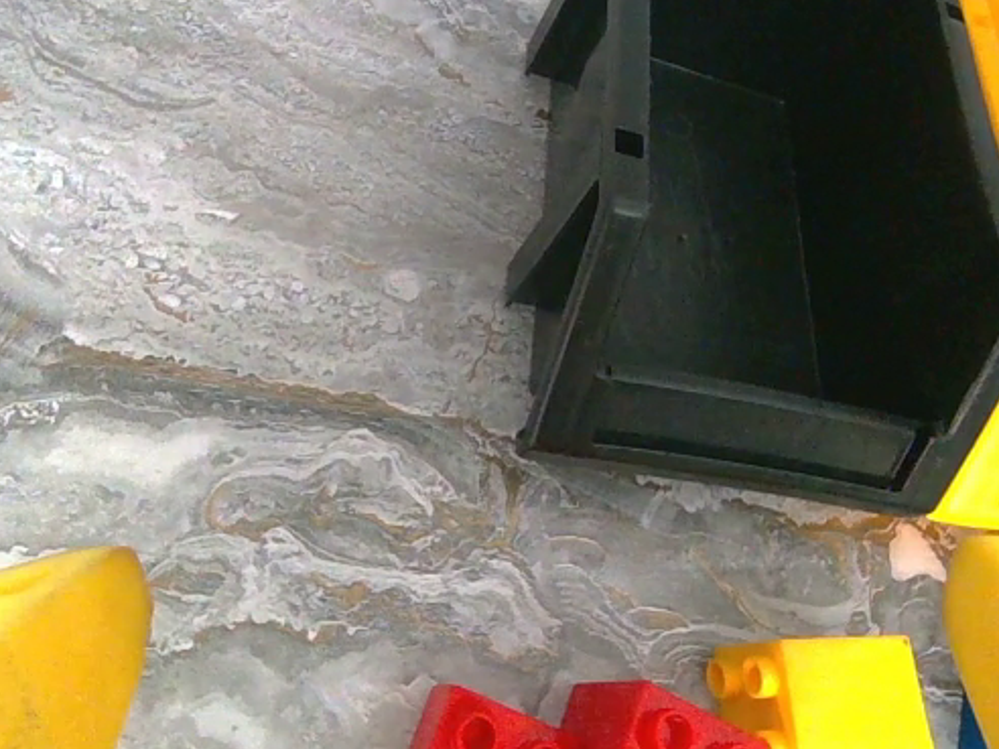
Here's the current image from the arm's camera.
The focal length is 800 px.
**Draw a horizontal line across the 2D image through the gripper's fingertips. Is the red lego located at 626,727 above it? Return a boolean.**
false

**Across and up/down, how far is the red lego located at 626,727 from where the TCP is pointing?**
right 1.8 centimeters; down 7.9 centimeters

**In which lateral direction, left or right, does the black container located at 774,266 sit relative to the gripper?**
right

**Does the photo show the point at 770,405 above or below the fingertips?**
above

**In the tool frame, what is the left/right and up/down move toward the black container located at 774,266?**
right 8.2 centimeters; down 4.2 centimeters

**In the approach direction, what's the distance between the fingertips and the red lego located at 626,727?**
3.8 centimeters

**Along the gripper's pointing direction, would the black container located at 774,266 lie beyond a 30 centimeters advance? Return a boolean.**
false

